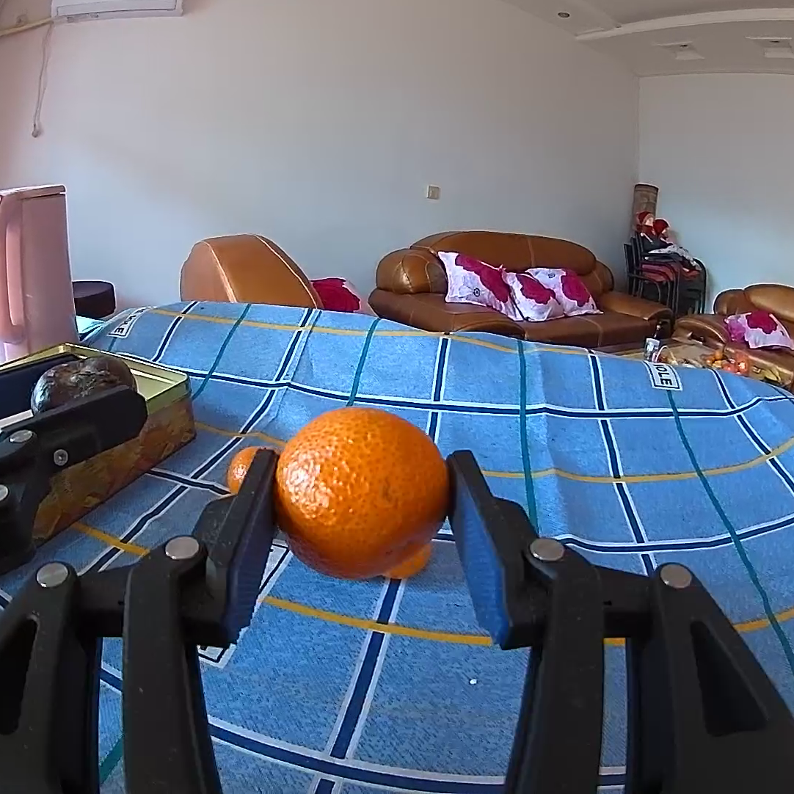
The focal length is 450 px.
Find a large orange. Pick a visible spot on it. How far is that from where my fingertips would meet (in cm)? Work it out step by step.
Where the fingertips would meet: pixel (364, 469), depth ≈ 12.9 cm
Large orange: pixel (361, 500), depth ≈ 9.3 cm
Forward = object depth − fingertip depth = 9.3 − 12.9 = -3.6 cm
Right of the fingertips ≈ -0.1 cm
Down from the fingertips ≈ -0.3 cm
Total distance = √(forward² + right² + down²) = √((-3.6)² + (-0.1)² + (-0.3)²) = 3.6 cm
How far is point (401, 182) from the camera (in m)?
2.775
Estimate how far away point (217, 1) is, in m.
1.970
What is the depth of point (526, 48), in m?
2.837
